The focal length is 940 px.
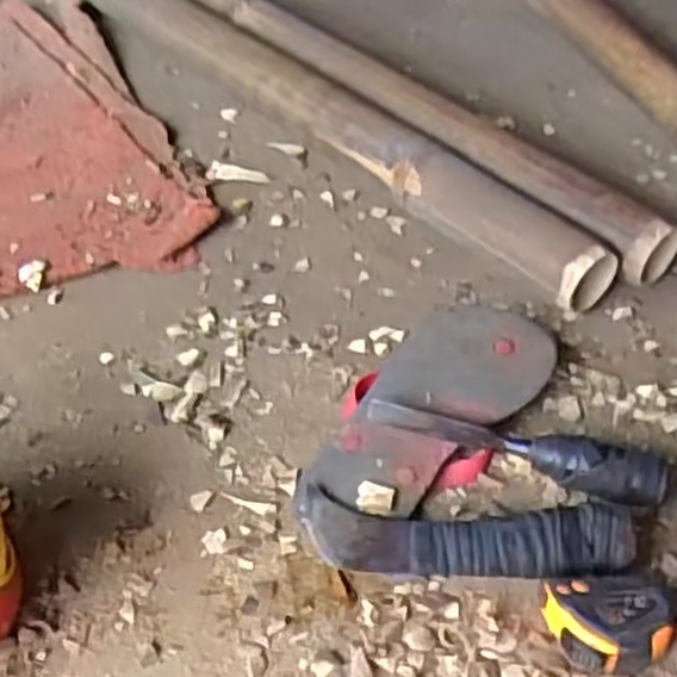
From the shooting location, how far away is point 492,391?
661 millimetres

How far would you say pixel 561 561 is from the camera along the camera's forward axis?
1.845 ft

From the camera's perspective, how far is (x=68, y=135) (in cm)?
90.0

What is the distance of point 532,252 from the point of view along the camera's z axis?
0.73 metres

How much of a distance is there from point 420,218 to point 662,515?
1.059ft

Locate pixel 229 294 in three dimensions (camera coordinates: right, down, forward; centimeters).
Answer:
(-8.7, -3.3, 75.6)

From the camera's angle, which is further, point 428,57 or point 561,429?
point 428,57

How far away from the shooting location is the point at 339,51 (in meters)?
0.92

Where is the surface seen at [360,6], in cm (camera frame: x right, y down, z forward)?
(2.4, -36.0, 107.3)

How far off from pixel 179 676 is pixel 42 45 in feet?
2.35

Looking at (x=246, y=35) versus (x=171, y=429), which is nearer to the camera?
(x=171, y=429)

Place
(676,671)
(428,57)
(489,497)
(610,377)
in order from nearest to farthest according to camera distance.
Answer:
(676,671) → (489,497) → (610,377) → (428,57)

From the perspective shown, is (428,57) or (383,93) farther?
(428,57)

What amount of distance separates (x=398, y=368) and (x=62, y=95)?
482mm

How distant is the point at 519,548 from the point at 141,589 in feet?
0.78

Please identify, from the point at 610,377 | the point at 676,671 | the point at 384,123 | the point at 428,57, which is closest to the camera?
the point at 676,671

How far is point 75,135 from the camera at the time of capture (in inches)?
35.39

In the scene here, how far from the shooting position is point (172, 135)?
89.3 centimetres

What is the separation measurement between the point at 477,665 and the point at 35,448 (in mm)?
338

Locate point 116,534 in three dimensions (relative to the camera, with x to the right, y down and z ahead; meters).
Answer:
(-0.146, 0.129, 0.603)

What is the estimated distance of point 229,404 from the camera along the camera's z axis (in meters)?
0.68

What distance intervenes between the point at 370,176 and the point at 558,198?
0.17 m

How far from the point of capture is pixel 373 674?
1.768 feet
